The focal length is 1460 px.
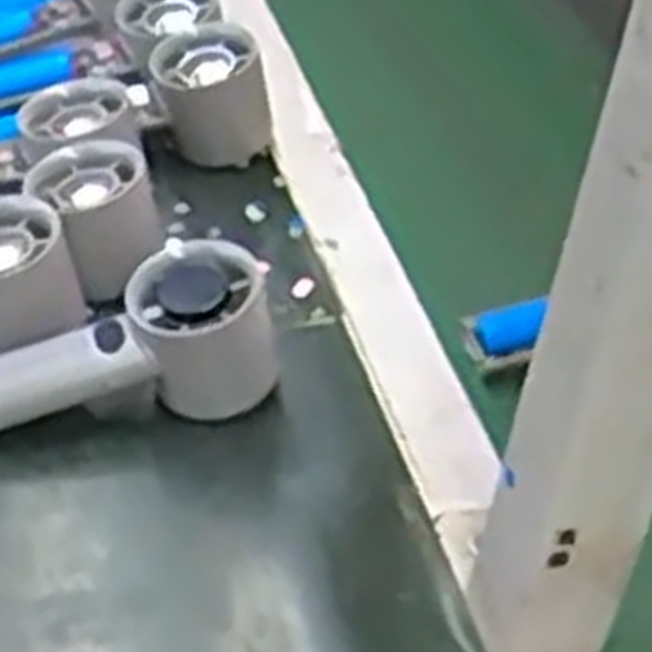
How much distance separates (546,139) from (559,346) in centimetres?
56.0

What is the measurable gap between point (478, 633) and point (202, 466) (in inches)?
5.65

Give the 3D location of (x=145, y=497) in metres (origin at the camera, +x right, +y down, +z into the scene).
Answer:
(-0.075, 0.071, 0.606)

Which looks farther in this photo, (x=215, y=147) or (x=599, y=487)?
(x=215, y=147)

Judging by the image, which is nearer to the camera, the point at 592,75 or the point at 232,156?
the point at 232,156

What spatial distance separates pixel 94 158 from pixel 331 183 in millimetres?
153

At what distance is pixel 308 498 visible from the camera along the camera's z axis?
0.61 m

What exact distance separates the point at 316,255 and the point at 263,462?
0.454ft

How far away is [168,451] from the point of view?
62.9 centimetres

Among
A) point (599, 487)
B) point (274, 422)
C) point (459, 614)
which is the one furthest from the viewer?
point (274, 422)

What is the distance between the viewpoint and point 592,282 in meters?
0.43

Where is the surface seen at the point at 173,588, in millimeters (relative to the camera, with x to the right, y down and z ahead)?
(-60, 102, 569)

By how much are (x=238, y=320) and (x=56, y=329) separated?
95 mm

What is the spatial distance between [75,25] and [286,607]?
16.20 inches

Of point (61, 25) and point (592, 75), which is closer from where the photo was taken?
point (61, 25)

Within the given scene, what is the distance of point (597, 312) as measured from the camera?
435 millimetres

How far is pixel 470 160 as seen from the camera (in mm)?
1090

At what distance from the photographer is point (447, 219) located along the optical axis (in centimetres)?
112.1

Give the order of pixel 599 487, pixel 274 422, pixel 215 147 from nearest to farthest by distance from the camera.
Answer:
pixel 599 487
pixel 274 422
pixel 215 147

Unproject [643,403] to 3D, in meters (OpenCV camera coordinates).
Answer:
(0.094, 0.023, 0.446)

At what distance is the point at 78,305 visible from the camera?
0.65 meters

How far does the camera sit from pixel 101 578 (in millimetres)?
576

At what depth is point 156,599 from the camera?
1.859 ft
